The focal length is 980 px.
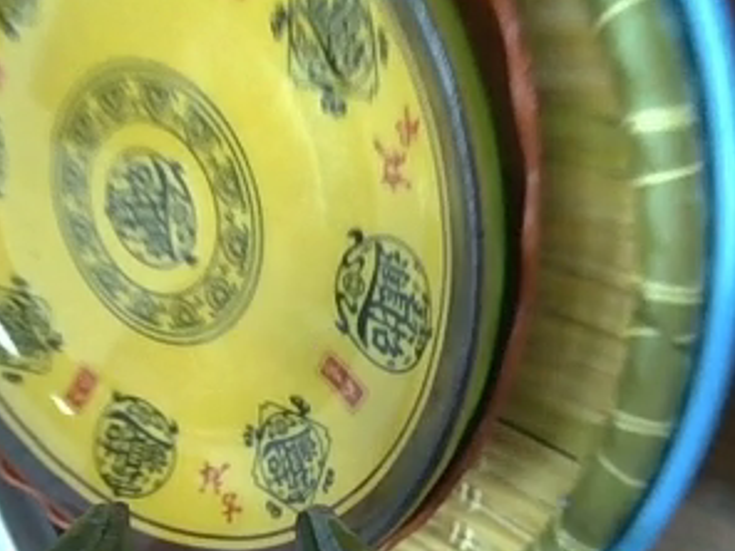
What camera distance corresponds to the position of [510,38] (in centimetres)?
14.0

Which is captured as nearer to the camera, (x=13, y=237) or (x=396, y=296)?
(x=396, y=296)

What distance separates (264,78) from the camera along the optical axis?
6.48 inches

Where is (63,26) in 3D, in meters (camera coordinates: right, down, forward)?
(-0.058, -0.047, 0.186)

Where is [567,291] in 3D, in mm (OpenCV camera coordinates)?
(29, 3, 154)

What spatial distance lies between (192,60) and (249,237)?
1.25 inches

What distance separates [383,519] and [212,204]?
6.5 cm

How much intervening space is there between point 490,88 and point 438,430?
5.2cm

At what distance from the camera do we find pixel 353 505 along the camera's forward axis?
0.17 m

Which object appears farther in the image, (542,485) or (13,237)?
(13,237)

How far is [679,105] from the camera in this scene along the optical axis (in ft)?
0.44

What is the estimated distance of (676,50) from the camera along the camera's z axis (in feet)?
0.44

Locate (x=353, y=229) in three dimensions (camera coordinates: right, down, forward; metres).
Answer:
(-0.003, -0.007, 0.163)

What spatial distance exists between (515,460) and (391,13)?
0.07 meters

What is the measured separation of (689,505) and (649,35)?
0.272 feet

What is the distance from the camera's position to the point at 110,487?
0.21 meters

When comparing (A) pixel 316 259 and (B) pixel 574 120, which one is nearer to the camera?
(B) pixel 574 120

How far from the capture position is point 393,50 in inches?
5.78

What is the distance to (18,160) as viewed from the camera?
20.4 centimetres

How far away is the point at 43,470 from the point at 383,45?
127 millimetres

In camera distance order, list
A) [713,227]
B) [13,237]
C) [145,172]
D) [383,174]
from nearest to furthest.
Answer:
[713,227] < [383,174] < [145,172] < [13,237]

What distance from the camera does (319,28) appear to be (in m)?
0.15

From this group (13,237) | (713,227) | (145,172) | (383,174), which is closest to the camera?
(713,227)
